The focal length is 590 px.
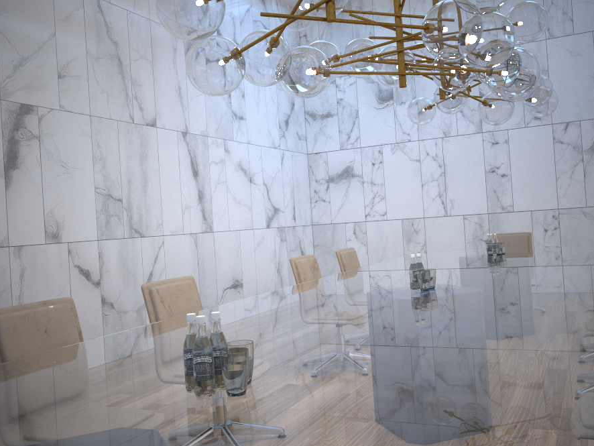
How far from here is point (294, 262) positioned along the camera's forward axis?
16.7 ft

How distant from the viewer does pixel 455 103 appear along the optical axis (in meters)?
4.90

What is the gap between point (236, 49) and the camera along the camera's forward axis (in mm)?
2774

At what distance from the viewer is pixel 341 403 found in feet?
4.75

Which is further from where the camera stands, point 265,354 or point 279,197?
point 279,197

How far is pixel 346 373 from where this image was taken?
173 cm

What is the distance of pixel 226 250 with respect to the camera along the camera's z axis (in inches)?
315

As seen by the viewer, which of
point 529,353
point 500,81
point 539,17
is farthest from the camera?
point 539,17

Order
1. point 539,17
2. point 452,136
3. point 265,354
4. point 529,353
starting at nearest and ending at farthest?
point 529,353 < point 265,354 < point 539,17 < point 452,136

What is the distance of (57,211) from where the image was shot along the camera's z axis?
18.2ft

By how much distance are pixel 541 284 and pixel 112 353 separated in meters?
2.43

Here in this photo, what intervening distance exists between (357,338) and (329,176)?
813 centimetres

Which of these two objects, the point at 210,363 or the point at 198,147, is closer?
the point at 210,363

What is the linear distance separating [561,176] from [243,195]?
4632mm

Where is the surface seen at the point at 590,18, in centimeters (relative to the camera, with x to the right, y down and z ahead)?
(419, -292, 837)

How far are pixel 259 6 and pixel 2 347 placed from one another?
776cm

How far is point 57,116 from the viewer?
561 cm

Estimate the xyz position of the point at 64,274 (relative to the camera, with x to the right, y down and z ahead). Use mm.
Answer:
(-2163, 479, 5576)

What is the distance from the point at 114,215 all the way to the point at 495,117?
3858mm

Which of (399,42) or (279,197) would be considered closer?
(399,42)

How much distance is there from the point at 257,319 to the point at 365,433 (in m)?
1.65

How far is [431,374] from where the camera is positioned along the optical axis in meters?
1.65

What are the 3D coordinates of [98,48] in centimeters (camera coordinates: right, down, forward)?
(-204, -179, 612)
